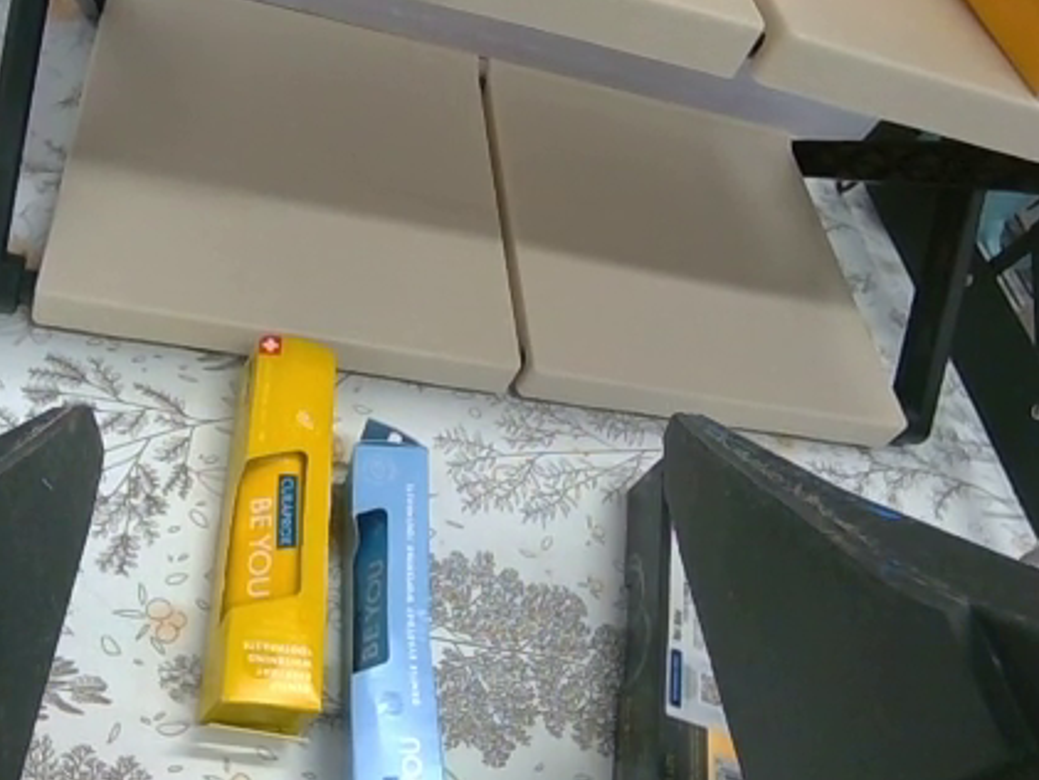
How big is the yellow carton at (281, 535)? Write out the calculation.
Physical span ≈ 16.0 cm
Edges: (257, 729), (305, 342)
Span in pixels = √((305 - 257)² + (729 - 342)²) = 390 px
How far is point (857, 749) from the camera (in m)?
0.090
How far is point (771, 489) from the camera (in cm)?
11.1
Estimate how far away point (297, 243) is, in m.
0.479
